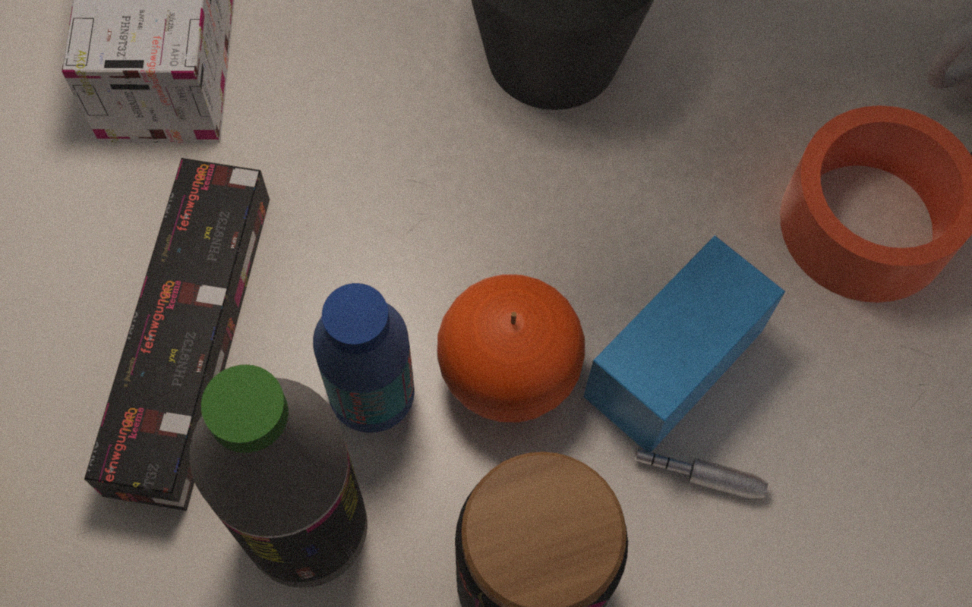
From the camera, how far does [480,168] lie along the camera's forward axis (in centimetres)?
71.4

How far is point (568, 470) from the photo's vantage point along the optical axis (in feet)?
1.737

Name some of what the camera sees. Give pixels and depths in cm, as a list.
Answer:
- box [179, 334]: 63.3 cm
- plug [710, 474]: 63.2 cm

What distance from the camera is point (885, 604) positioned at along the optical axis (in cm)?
62.0

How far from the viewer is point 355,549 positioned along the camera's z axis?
1.997ft

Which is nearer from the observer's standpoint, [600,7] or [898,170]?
[600,7]

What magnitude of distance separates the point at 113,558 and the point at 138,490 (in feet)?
0.144

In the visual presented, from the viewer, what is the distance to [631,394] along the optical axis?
0.605 meters

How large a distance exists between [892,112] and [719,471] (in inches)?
8.67

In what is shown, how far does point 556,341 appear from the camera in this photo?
60.4 cm

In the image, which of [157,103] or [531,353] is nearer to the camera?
[531,353]

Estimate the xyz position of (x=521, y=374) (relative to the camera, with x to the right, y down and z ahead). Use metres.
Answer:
(0.017, 0.034, 0.599)

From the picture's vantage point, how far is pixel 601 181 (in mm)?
712

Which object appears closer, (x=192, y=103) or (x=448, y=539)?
(x=448, y=539)

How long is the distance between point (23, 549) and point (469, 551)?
0.251 meters

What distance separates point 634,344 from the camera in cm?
61.2

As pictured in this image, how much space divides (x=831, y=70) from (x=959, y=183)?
119 millimetres

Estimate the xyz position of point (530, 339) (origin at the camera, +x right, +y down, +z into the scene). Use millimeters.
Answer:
(21, 17, 600)
